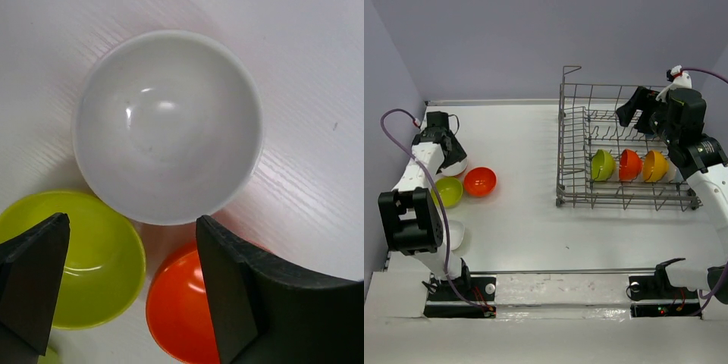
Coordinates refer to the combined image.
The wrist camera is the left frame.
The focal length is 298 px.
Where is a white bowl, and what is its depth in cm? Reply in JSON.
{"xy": [167, 125], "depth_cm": 22.2}
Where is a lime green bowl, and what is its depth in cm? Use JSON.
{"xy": [83, 259], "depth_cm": 25.7}
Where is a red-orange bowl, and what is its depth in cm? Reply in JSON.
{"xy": [184, 311], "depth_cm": 25.4}
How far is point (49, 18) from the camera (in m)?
0.204
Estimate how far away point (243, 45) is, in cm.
21.1
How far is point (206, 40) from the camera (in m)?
0.166
